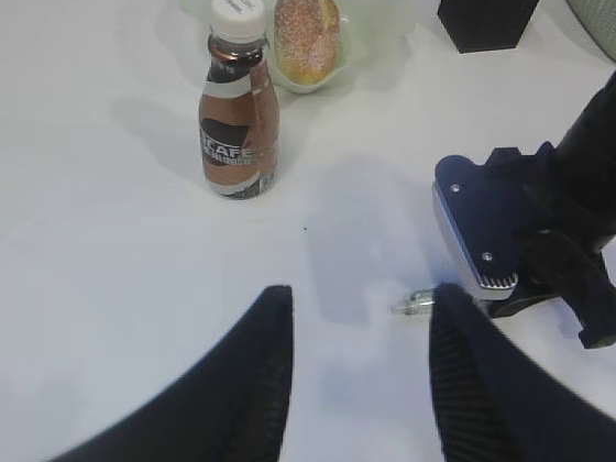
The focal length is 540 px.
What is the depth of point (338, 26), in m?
0.51
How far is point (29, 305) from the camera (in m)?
0.36
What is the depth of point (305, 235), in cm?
42.3
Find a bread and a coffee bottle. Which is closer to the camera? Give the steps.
Bread: at (304, 34), depth ≈ 48.3 cm
Coffee bottle: at (238, 122), depth ≈ 36.5 cm
Depths: 36.5 < 48.3
Closer to the camera: coffee bottle
